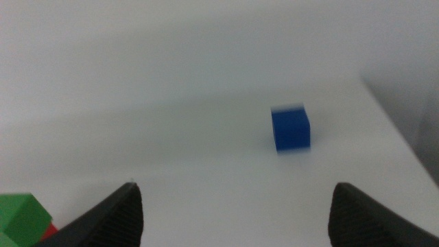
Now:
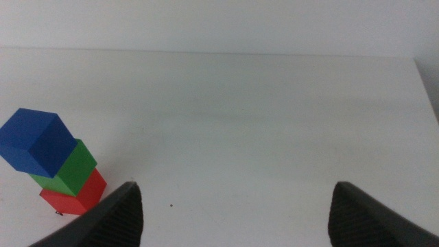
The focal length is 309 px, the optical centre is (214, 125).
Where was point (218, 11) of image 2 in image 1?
[165, 57]
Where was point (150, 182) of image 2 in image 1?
hidden
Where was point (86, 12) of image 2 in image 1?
[37, 80]
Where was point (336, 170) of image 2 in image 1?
[301, 181]
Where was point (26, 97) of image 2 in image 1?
out of view
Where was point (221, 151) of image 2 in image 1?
[184, 185]
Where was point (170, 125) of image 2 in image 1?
[130, 171]
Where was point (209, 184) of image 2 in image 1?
[174, 221]
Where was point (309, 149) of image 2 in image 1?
[271, 167]
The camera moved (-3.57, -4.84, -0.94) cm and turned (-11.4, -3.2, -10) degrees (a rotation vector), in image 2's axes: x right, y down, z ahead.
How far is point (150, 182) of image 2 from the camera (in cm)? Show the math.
In image 1: hidden, so can't triangulate
Depth by eye ≈ 43.6 cm
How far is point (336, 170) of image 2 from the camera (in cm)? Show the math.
In image 1: (301, 181)
Lens distortion: small
With the camera's turn undone = (301, 181) rotated by (11.4, 3.2, 10) degrees = (312, 135)
Parallax in y = 135 − 170 = -35 px
Pixels from centre = 135 − 125 = 10 px
Depth = (focal length × move down − pixels from centre × move ahead) / parallax = (309 × (-4.84) − 10 × (-0.94)) / (-35) = (-1495.56 − (-9.4)) / (-35) = -1486.16 / (-35) = 42.5 cm
